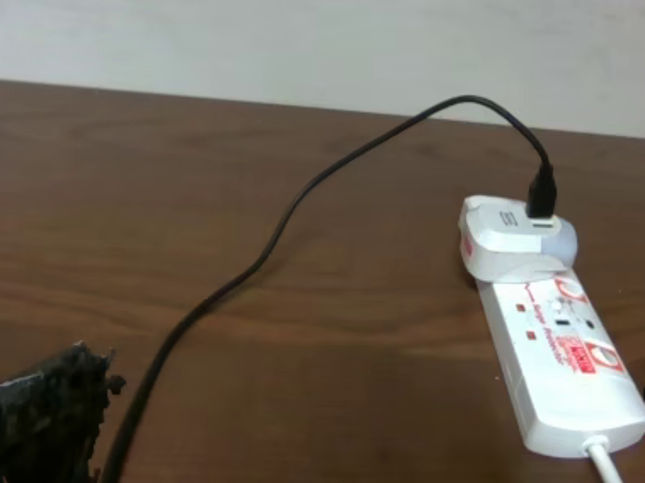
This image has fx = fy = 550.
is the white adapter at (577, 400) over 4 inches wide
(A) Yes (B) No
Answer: (B)
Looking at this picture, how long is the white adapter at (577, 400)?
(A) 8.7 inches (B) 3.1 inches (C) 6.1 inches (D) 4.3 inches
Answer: (C)
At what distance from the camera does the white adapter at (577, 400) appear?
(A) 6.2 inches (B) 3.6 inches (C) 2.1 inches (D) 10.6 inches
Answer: (D)
